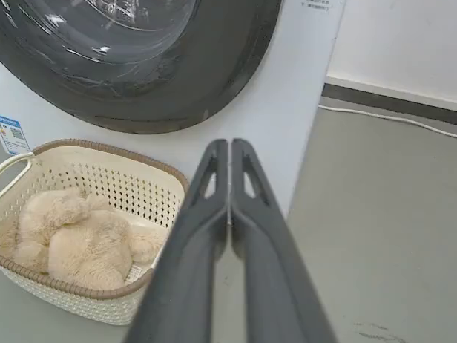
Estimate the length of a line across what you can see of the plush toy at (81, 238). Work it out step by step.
Real span ≈ 20.7 cm
Edges: (20, 214), (141, 262)
Span in pixels = √((141 − 20)² + (262 − 214)²) = 130 px
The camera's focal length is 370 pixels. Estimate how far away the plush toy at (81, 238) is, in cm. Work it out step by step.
Depth = focal length × real span ÷ span in pixels = 370 × 20.7 ÷ 130 = 58.9 cm
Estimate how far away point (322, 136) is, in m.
0.936
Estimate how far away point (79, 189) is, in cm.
67.7
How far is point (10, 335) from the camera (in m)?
0.536
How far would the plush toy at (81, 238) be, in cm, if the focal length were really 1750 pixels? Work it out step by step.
Depth = focal length × real span ÷ span in pixels = 1750 × 20.7 ÷ 130 = 278.7 cm
